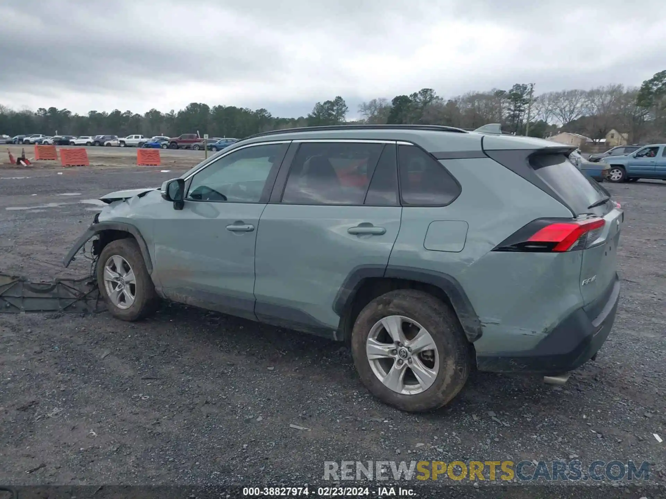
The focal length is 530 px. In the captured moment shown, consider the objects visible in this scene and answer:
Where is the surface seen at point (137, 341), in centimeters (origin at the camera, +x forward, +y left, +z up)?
(455, 169, -80)

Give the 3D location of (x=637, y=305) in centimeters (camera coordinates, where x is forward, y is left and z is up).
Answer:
(564, -327, -60)

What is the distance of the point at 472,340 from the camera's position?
316cm

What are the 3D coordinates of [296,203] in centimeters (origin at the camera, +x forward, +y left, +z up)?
(384, 27, 34)

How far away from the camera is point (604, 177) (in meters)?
22.5

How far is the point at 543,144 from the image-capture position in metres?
3.31

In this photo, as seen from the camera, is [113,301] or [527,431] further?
[113,301]

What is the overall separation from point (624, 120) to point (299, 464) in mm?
83126

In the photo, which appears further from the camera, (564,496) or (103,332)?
(103,332)

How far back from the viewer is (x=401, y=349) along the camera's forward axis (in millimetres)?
3398

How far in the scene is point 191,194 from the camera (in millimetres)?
4492

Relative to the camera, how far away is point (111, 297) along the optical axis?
504cm

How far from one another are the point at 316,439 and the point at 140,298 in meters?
2.44

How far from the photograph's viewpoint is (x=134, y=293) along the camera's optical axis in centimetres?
492

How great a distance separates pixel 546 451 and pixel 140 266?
3606 mm

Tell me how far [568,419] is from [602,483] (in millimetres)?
645

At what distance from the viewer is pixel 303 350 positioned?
14.6 ft

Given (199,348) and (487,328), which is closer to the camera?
(487,328)

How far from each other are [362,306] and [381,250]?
21.7 inches

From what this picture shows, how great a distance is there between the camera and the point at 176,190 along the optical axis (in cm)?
444

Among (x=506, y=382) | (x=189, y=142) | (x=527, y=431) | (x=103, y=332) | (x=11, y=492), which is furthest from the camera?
(x=189, y=142)

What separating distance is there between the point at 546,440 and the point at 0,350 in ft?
13.6

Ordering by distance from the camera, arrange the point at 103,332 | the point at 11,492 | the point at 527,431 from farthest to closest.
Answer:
the point at 103,332 → the point at 527,431 → the point at 11,492
